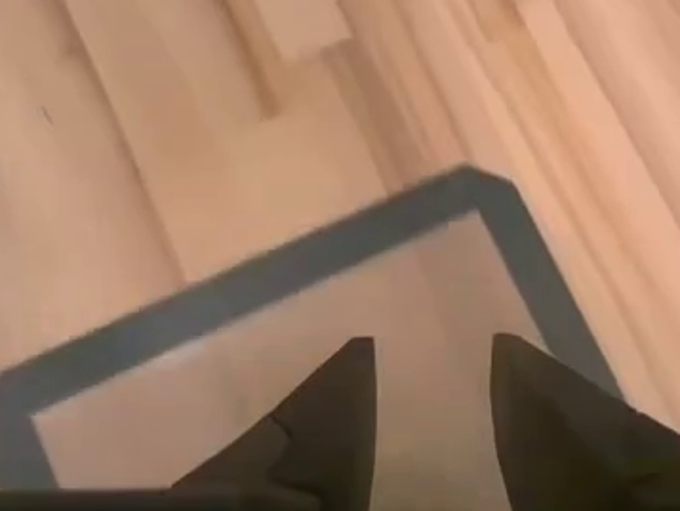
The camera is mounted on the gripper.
Prompt: Does the surface at (465,117) or the surface at (532,487) sit farther from the camera?
Response: Of the surface at (465,117) and the surface at (532,487), the one with the larger depth is the surface at (465,117).

Prompt: How far off is the surface at (448,487) from whoever took this picture?
Response: Measured from the camera, the surface at (448,487) is 30.6 cm away.

Prompt: Tell which is farther away: the surface at (555,449) or the surface at (277,391).
Response: Between the surface at (277,391) and the surface at (555,449), the one that lies farther from the camera is the surface at (277,391).

Prompt: Give the depth of the surface at (581,77) relative to the camera.
Response: The depth of the surface at (581,77) is 34.7 cm.

Prompt: Is the surface at (210,355) less than 10 cm out from the lens?
Response: Nope.

Prompt: Please compute the straight-line distance between the surface at (555,449) and the surface at (581,77).
Response: A straight line from the surface at (555,449) to the surface at (581,77) would be 32.1 cm long.

